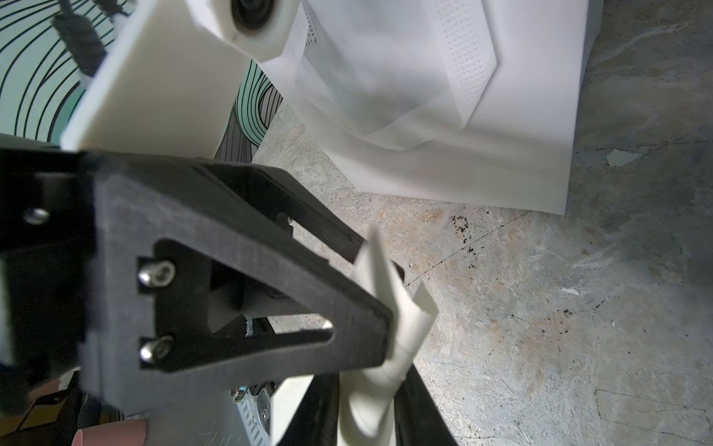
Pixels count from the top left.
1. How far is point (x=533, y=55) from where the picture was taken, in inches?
Looks like 5.1 inches.
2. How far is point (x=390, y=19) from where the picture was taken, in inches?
Looks like 6.1 inches.
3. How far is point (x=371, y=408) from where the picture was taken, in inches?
Looks like 3.1 inches.
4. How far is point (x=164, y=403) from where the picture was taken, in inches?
Looks like 2.9 inches.
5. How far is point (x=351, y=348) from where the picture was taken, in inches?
Looks like 2.9 inches.
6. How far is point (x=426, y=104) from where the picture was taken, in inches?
Looks like 6.9 inches.
